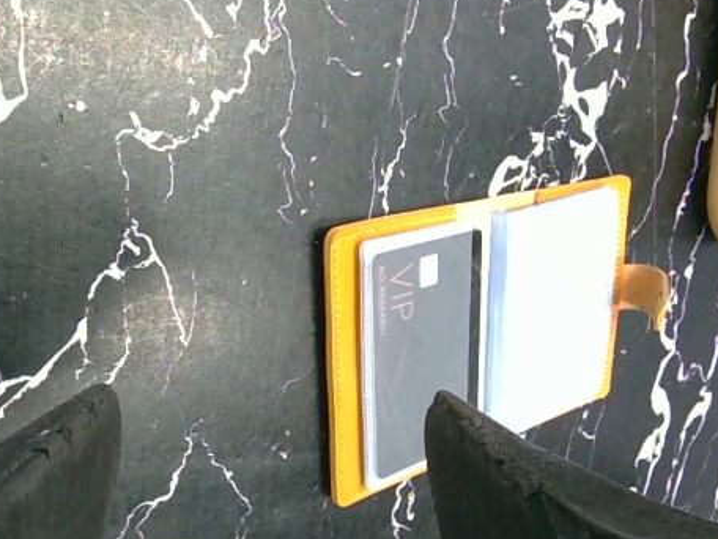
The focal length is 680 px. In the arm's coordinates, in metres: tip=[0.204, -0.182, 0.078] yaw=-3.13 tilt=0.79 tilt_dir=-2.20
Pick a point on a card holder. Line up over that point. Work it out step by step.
Card holder: pixel (481, 289)
Going straight down, the gripper lands at: (159, 333)
Offset right in the picture ≈ 0.124 m
Offset up in the picture ≈ 0.002 m
Picture right, in the arm's axes = (cos(yaw), sin(yaw)) = (cos(-3.13), sin(-3.13)) = (-1.000, -0.012)
Picture up, in the arm's axes = (-sin(yaw), cos(yaw)) = (0.012, -1.000)
Move = offset right * picture right + offset up * picture up = 0.124 * (-1.000, -0.012) + 0.002 * (0.012, -1.000) = (-0.124, -0.003) m
Goal = tip + move = (0.204, -0.182) + (-0.124, -0.003) = (0.080, -0.185) m
Distance to move = sqrt((-0.124)^2 + (-0.003)^2) = 0.124 m
Lined up before the move (within 0.02 m)? 0.124 >= 0.02, so no
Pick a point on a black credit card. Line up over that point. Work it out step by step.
Black credit card: pixel (424, 297)
Going straight down, the gripper lands at: (159, 333)
Offset right in the picture ≈ 0.095 m
Offset up in the picture ≈ 0.002 m
Picture right, in the arm's axes = (cos(yaw), sin(yaw)) = (cos(-3.13), sin(-3.13)) = (-1.000, -0.012)
Picture up, in the arm's axes = (-sin(yaw), cos(yaw)) = (0.012, -1.000)
Move = offset right * picture right + offset up * picture up = 0.095 * (-1.000, -0.012) + 0.002 * (0.012, -1.000) = (-0.095, -0.003) m
Goal = tip + move = (0.204, -0.182) + (-0.095, -0.003) = (0.109, -0.185) m
Distance to move = sqrt((-0.095)^2 + (-0.003)^2) = 0.095 m
Lined up before the move (within 0.02 m)? 0.095 >= 0.02, so no
